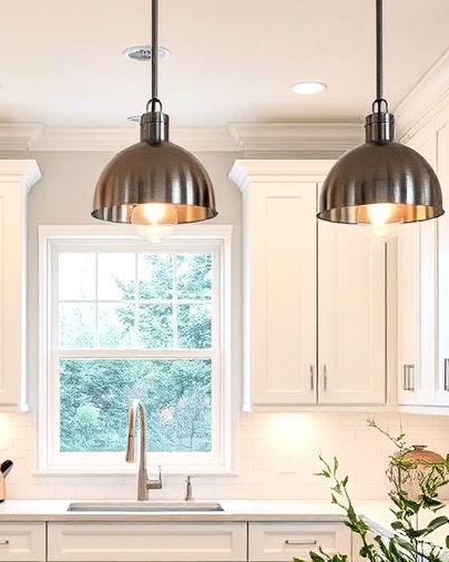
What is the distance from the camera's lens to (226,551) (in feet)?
15.8

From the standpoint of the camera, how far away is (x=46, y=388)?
216 inches

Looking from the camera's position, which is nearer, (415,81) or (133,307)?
(415,81)

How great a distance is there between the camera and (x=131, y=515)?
188 inches

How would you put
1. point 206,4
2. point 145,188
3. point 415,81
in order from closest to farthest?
point 145,188, point 206,4, point 415,81

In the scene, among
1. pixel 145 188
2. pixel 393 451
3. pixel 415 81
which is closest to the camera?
pixel 145 188

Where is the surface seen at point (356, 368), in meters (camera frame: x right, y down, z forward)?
(0.63, 0.42, 5.19)

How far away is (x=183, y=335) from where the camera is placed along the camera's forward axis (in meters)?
5.65

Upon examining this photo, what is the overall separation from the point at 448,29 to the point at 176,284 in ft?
7.13

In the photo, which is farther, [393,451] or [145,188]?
[393,451]

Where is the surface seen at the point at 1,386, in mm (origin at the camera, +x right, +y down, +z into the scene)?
(-1067, 503, 5040)

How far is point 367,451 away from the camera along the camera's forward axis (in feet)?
18.0

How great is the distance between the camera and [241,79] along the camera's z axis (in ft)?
15.1

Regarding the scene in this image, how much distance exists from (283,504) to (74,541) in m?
1.05

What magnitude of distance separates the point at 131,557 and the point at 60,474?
0.77 m

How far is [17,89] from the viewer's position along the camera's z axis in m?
4.67

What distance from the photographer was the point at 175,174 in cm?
243

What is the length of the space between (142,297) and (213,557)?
59.1 inches

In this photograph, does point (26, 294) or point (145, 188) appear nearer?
point (145, 188)

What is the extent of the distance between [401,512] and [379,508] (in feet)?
9.57

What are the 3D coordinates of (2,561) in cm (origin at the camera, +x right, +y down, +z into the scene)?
(-101, 127, 473)

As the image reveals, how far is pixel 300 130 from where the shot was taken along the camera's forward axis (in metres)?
5.35

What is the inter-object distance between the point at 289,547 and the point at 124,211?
8.72 feet
